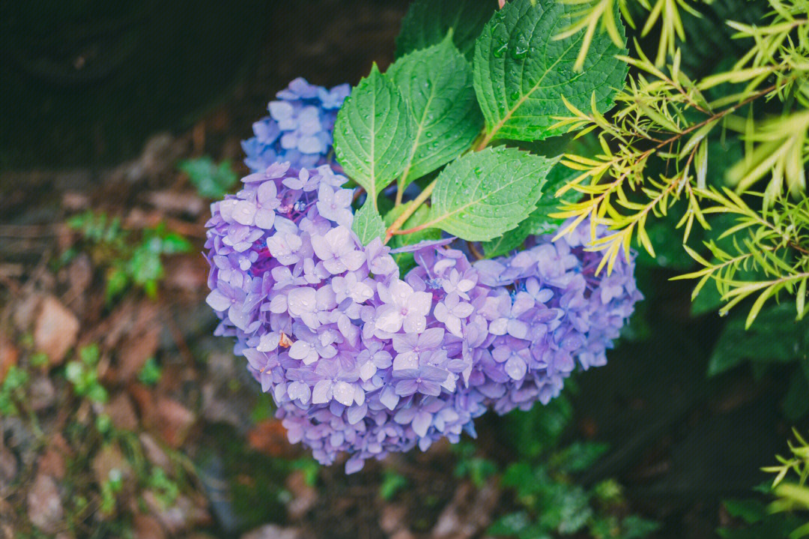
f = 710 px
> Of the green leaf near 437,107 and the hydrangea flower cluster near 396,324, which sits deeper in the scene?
The green leaf
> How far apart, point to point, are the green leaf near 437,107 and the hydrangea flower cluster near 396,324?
0.125 m
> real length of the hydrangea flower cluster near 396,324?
0.180 m
